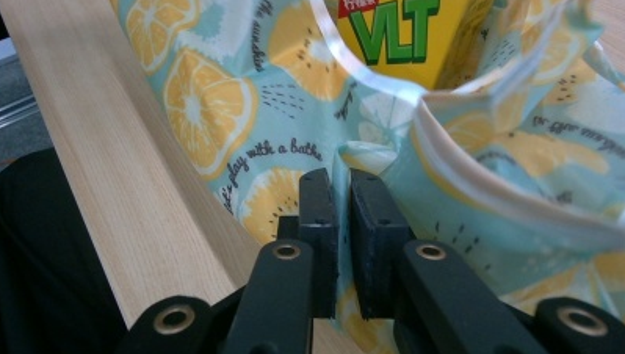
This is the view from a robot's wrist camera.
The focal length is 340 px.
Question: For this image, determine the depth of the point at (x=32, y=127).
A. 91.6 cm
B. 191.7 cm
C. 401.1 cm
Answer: A

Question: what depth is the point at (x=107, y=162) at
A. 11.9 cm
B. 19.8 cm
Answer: B

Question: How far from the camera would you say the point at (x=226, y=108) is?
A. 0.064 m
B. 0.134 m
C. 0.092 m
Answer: B

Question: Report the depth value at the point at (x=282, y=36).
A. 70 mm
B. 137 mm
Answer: B

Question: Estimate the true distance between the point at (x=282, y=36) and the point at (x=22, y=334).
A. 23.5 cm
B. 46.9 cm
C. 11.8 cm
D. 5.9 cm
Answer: A

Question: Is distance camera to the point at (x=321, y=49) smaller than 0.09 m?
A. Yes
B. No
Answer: B

